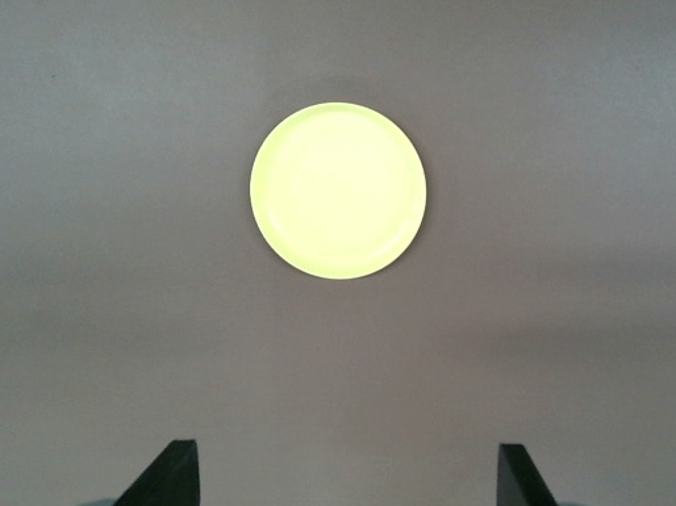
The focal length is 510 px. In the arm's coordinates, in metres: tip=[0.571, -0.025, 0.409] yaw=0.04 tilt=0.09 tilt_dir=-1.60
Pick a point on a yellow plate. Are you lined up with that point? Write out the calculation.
Yellow plate: at (338, 176)
Going straight down, the gripper lands at: (376, 250)
Error right in the picture ≈ -0.040 m
Error up in the picture ≈ 0.080 m
Picture right, in the arm's axes = (cos(yaw), sin(yaw)) = (cos(0.04), sin(0.04)) = (0.999, 0.040)
Picture up, in the arm's axes = (-sin(yaw), cos(yaw)) = (-0.040, 0.999)
Move = error right · picture right + error up · picture up = -0.040 · (0.999, 0.040) + 0.080 · (-0.040, 0.999) = (-0.043, 0.078) m
Target = tip + move = (0.571, -0.025) + (-0.043, 0.078) = (0.528, 0.053) m
Length of the move = √((-0.043)² + 0.078²) = 0.089 m
Lined up (within 0.02 m)? 0.089 ≥ 0.02, so no
